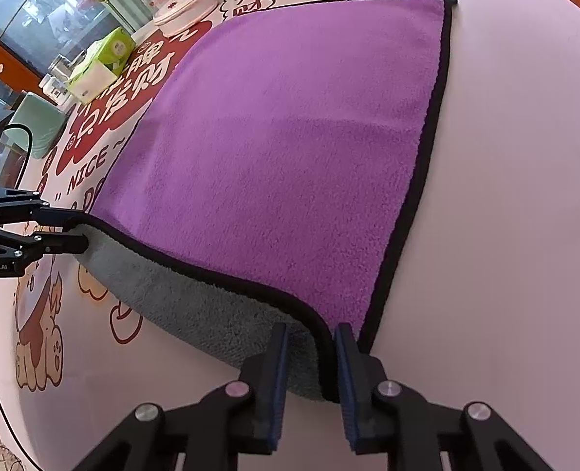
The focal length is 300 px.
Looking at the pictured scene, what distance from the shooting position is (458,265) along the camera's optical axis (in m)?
0.126

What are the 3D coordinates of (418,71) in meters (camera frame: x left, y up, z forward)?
(-0.086, 0.115, 0.170)

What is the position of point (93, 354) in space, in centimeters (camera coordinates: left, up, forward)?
(17.1, -9.8, 20.0)

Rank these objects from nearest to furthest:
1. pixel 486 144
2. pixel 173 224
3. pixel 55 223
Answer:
pixel 486 144 → pixel 173 224 → pixel 55 223

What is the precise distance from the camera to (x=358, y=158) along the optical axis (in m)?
0.162

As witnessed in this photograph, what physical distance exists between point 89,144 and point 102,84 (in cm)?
15.2

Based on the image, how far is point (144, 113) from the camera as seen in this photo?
0.929 feet

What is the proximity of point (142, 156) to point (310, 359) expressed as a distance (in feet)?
0.768

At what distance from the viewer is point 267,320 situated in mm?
131

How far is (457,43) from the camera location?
172mm

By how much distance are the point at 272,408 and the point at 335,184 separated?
0.402 ft

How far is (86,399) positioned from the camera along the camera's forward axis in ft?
0.621

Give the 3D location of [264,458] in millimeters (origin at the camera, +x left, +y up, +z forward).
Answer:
(16, -118, 125)

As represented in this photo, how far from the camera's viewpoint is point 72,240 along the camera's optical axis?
210mm

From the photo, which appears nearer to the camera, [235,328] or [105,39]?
[235,328]

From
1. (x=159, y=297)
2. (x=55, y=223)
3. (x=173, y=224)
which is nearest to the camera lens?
(x=159, y=297)

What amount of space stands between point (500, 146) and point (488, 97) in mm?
43

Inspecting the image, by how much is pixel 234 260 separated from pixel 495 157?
0.162 metres

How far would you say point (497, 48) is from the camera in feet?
0.518

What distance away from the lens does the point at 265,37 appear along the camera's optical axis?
0.250 m

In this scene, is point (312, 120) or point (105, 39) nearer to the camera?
point (312, 120)

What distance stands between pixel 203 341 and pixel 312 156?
0.402 feet

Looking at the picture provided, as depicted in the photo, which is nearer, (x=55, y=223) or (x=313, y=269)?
(x=313, y=269)
